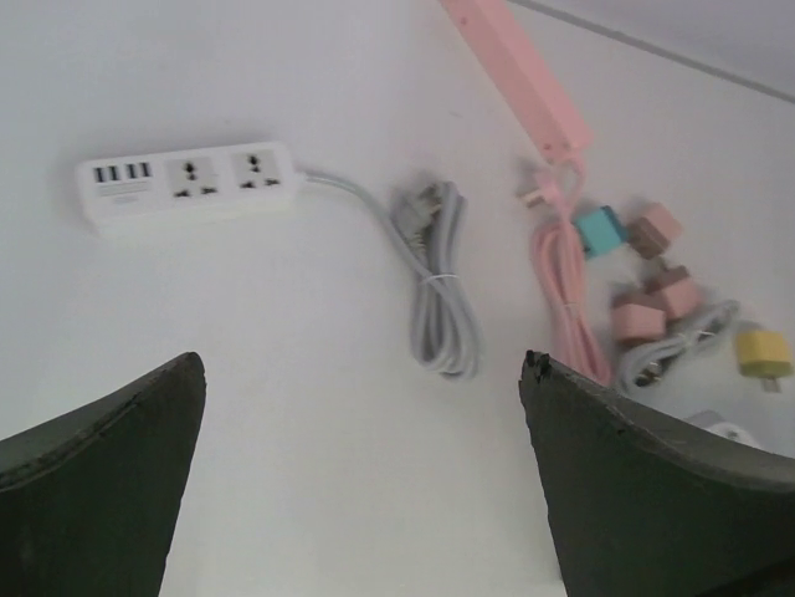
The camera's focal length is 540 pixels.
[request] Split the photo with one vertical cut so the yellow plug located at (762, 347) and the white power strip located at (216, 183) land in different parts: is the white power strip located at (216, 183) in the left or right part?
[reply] left
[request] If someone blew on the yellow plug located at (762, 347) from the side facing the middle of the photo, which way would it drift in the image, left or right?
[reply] right
